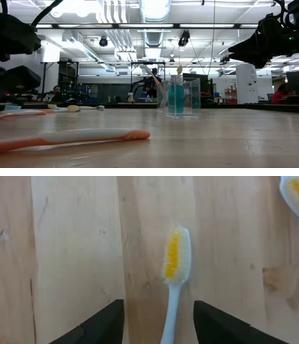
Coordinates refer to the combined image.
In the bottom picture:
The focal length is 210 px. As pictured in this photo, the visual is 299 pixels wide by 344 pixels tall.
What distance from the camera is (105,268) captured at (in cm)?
10.8

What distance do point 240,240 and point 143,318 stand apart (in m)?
0.077

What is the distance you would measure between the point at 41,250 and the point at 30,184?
0.109 feet

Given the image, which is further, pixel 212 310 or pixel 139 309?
pixel 139 309

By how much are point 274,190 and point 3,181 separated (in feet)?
0.523

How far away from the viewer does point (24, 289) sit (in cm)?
9.7

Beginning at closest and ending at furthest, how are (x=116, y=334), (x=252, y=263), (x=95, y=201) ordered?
(x=116, y=334)
(x=95, y=201)
(x=252, y=263)

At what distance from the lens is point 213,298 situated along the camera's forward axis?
0.407ft

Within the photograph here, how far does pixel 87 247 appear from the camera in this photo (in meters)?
0.107

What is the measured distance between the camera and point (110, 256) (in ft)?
0.359

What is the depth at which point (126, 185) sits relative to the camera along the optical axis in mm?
115

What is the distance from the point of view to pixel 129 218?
114mm

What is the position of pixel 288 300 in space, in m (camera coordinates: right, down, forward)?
(0.093, 0.027, 0.139)

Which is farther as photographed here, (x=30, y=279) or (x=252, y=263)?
(x=252, y=263)

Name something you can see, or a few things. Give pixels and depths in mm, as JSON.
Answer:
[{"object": "white-and-orange toothbrush", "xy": [171, 293], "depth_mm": 117}]

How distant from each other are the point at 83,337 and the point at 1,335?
59mm

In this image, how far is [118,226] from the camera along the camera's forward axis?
11.2cm

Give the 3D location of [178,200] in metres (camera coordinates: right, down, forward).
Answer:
(0.017, -0.034, 0.122)
